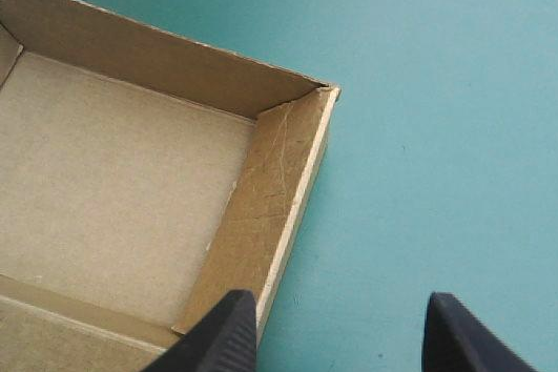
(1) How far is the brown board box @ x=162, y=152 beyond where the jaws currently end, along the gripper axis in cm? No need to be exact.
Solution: 30 centimeters.
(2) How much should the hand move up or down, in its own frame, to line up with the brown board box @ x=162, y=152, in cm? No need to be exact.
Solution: Down 5 centimeters.
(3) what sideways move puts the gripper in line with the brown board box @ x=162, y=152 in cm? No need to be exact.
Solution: Left 14 centimeters.
